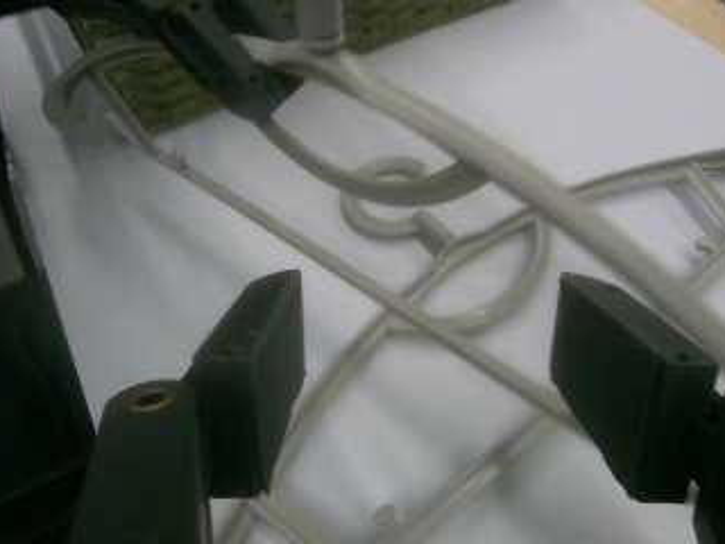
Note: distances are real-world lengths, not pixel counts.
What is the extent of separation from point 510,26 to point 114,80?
0.303 meters

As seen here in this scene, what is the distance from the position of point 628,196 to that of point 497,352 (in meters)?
0.141

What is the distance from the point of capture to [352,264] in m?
0.286

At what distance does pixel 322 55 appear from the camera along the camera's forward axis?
15.3 cm

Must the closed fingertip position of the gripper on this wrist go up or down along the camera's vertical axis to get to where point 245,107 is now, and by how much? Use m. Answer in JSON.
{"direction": "up", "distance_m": 0.063}

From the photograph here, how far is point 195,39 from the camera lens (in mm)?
156

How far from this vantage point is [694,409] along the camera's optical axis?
0.224ft

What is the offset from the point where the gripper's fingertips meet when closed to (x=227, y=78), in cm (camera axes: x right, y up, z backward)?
(-5.8, 7.0, -5.1)

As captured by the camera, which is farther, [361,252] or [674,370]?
[361,252]

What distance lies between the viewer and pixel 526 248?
286 mm

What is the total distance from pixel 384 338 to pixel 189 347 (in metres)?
0.103

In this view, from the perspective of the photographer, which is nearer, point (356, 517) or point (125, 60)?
point (356, 517)

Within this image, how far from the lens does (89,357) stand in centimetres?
26.3

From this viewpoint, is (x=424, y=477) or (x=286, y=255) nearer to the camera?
(x=424, y=477)

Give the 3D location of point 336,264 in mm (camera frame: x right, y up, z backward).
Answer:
(-15, 5, -285)

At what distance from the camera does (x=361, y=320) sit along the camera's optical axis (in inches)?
10.53

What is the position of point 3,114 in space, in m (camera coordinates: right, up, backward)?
(-0.258, 0.114, -0.364)

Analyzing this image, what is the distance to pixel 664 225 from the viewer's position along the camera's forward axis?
11.38 inches

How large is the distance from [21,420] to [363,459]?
0.202 metres

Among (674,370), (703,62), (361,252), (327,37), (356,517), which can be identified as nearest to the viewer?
(674,370)

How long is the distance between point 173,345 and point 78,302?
0.212 feet

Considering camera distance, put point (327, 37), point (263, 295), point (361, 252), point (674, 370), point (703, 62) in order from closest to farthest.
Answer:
point (674, 370) < point (263, 295) < point (327, 37) < point (361, 252) < point (703, 62)

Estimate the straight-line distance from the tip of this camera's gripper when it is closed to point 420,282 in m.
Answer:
0.163

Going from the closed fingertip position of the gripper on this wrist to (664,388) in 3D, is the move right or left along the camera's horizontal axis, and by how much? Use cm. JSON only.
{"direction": "right", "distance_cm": 2.9}

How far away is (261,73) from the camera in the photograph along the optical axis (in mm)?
160

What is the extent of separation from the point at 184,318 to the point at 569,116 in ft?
0.942

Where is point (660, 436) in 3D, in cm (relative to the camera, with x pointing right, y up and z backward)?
(4.4, -2.4, -7.0)
